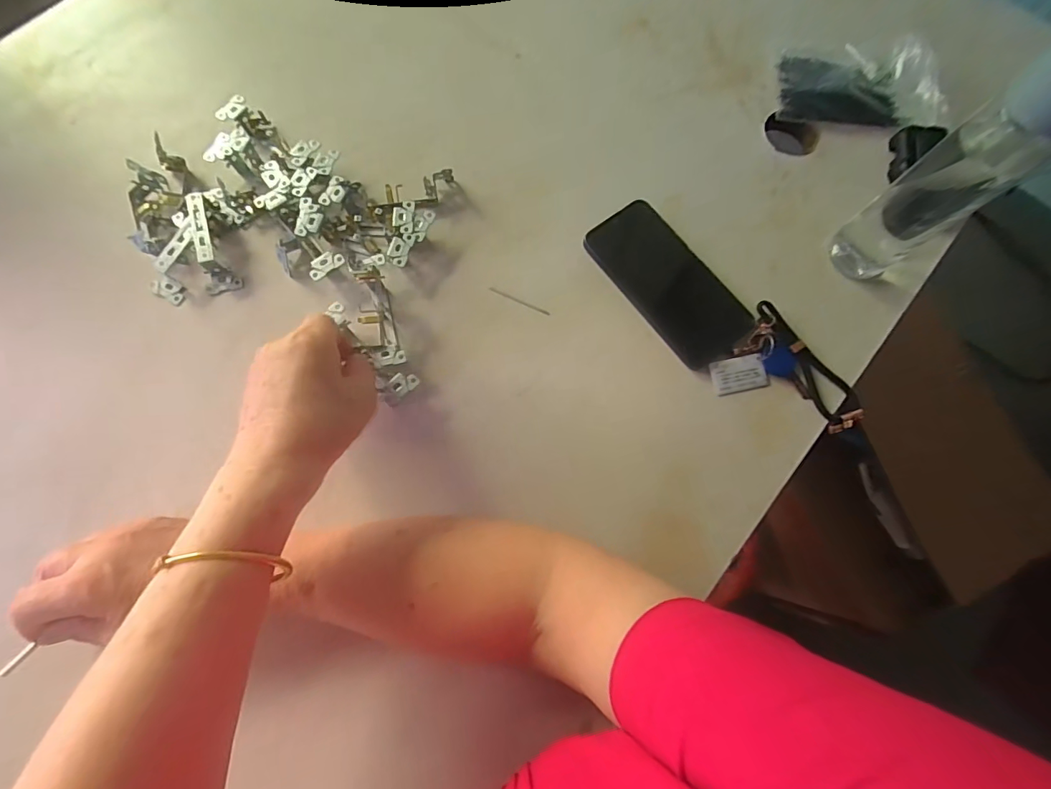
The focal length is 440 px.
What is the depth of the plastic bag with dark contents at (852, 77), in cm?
46.8
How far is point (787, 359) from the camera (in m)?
0.38
